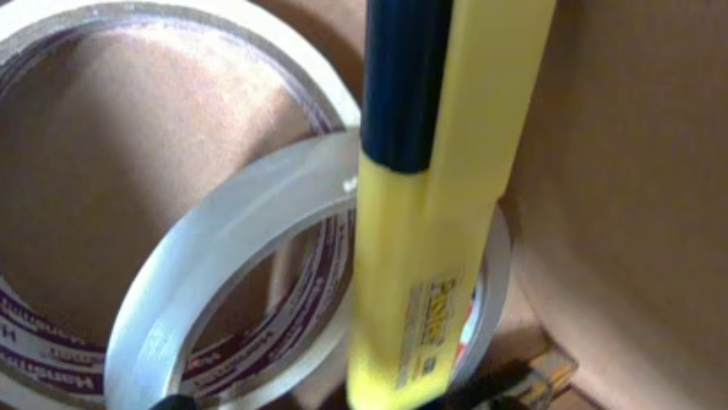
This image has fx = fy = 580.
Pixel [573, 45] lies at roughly 9 centimeters from the camera.
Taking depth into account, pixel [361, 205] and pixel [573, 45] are 4 centimeters apart.
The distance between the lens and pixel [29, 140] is 12 centimeters.
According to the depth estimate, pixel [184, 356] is 9 centimeters from the camera.
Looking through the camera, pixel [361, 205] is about 9 centimeters away.
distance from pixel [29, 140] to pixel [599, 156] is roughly 11 centimeters
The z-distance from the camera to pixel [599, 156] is 10 centimeters.
